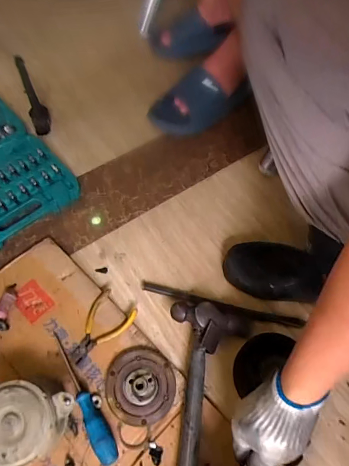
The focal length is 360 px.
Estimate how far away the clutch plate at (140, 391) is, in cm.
51.6
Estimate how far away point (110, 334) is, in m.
0.548
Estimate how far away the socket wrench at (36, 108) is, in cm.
73.0
